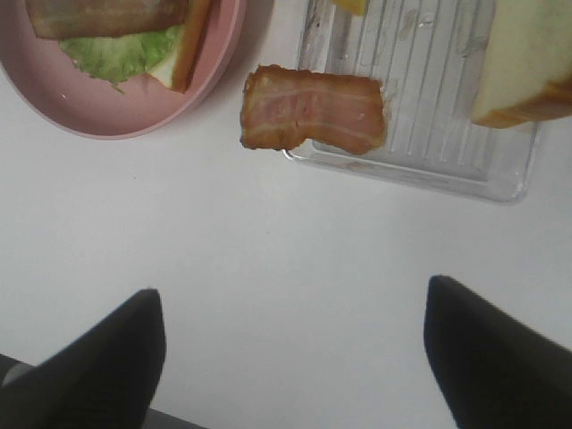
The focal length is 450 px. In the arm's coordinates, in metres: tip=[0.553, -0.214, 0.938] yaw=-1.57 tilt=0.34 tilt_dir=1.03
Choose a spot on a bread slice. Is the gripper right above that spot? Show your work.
Bread slice: pixel (525, 87)
Going straight down, the gripper lands at: (363, 193)
Offset right in the image ≈ 0.074 m
Offset up in the image ≈ 0.065 m
Image right, in the arm's axes = (cos(yaw), sin(yaw)) = (cos(-1.57), sin(-1.57)) = (0.001, -1.000)
Image up, in the arm's axes = (-sin(yaw), cos(yaw)) = (1.000, 0.001)
Move = offset right × image right + offset up × image up = 0.074 × (0.001, -1.000) + 0.065 × (1.000, 0.001) = (0.065, -0.074) m
Goal = tip + move = (0.553, -0.214) + (0.065, -0.074) = (0.618, -0.288) m
Length of the move = √(0.065² + (-0.074)²) = 0.098 m
Lined up (within 0.02 m)? 0.098 ≥ 0.02, so no
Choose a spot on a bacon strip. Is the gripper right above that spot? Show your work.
Bacon strip: pixel (290, 106)
Going straight down, the gripper lands at: (363, 193)
Offset right in the image ≈ -0.034 m
Offset up in the image ≈ 0.056 m
Image right, in the arm's axes = (cos(yaw), sin(yaw)) = (cos(-1.57), sin(-1.57)) = (0.001, -1.000)
Image up, in the arm's axes = (-sin(yaw), cos(yaw)) = (1.000, 0.001)
Move = offset right × image right + offset up × image up = -0.034 × (0.001, -1.000) + 0.056 × (1.000, 0.001) = (0.056, 0.034) m
Goal = tip + move = (0.553, -0.214) + (0.056, 0.034) = (0.609, -0.180) m
Length of the move = √(0.056² + 0.034²) = 0.066 m
Lined up (within 0.02 m)? 0.066 ≥ 0.02, so no
